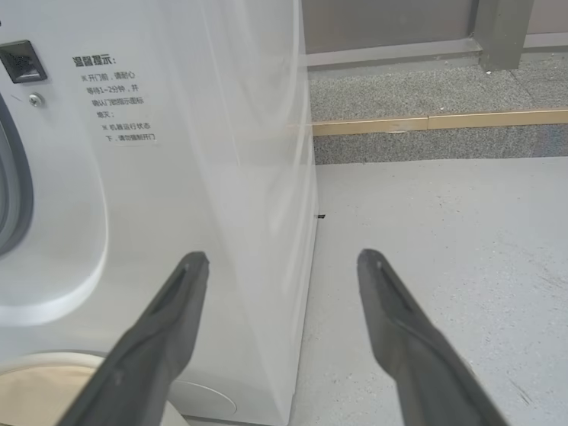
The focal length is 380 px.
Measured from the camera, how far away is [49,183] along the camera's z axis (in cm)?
26.2

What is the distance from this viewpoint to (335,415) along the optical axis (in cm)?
49.8

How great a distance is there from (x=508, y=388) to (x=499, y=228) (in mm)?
324

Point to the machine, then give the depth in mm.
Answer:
(178, 162), 209 mm

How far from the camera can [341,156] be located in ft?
2.974

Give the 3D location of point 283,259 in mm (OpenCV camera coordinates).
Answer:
(-2, 53, 427)

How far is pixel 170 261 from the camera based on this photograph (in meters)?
0.266

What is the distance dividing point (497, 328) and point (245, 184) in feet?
1.610

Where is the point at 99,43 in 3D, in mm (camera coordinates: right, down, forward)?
(-86, -79, 171)

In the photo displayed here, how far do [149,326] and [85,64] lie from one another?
0.505ft

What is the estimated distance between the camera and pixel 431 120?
33.22 inches

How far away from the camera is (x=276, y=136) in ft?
1.279

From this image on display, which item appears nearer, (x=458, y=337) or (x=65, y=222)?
(x=65, y=222)

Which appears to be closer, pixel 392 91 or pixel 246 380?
pixel 246 380

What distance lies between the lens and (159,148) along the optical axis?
205mm

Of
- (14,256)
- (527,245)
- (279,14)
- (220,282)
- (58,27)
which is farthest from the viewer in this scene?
(527,245)

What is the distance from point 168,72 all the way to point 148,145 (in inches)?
1.78

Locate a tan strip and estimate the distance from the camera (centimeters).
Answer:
(521,118), 80.8 centimeters

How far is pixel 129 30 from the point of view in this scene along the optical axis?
0.165 metres
